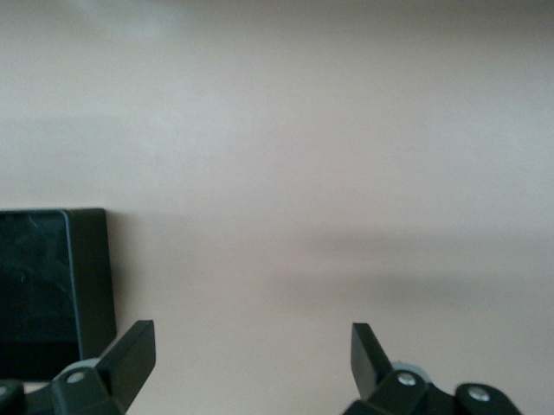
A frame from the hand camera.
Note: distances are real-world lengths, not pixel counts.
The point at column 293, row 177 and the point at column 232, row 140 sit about 108 mm from each other.
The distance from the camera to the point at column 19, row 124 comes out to 528 mm.
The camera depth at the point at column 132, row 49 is 505 mm.
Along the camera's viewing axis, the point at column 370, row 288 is 520 mm out.
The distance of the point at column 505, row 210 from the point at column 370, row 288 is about 232 mm.
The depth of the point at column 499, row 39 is 472 mm.
